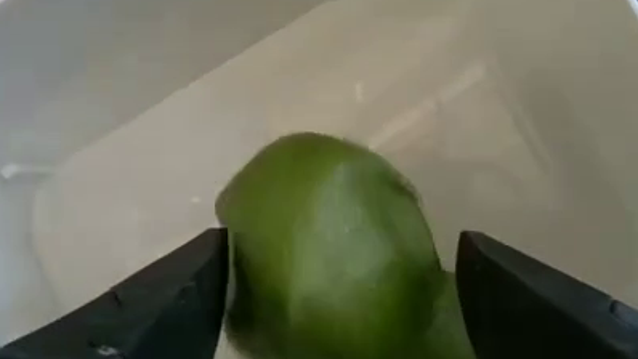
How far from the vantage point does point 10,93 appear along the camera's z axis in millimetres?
124

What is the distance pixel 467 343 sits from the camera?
0.364 ft

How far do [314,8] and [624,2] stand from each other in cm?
8.4

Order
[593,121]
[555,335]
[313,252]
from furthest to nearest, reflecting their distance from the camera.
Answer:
[593,121] > [313,252] > [555,335]

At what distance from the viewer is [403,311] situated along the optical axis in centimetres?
10.4

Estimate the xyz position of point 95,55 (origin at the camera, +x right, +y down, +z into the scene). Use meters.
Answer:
(-0.056, -0.031, 0.127)

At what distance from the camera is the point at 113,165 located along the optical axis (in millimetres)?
175

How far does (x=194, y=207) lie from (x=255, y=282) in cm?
7.6

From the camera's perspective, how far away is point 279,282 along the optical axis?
10.1cm

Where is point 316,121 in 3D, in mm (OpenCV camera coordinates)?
(-1, -19, 168)

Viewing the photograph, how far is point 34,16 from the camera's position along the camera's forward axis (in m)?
0.103

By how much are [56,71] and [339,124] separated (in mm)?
83

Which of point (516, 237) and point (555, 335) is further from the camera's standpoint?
point (516, 237)

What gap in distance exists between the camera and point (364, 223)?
10.4 cm

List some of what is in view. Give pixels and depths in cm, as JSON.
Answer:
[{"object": "white basket", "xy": [101, 82], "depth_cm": 14.1}, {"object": "green roundish fruit", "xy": [337, 273], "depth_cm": 10.1}]

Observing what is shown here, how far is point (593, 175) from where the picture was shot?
150 mm

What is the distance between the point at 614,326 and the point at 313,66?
120mm
